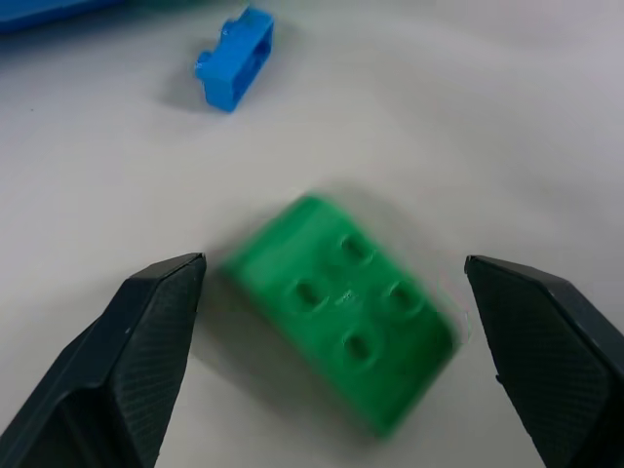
Query: Looking at the green block at (365,324), how wide is it?
Result: 1.3 inches
Query: Out of the small blue block at (228,68) and the green block at (365,324), which one is the farther away?
Result: the small blue block
Query: Need to know how long the green block at (365,324) is before moving on.
Result: 2.2 inches
